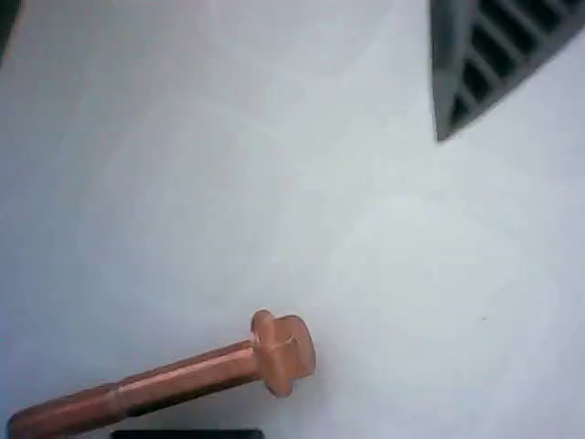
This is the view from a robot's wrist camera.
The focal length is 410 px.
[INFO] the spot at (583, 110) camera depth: 21.5 centimetres.
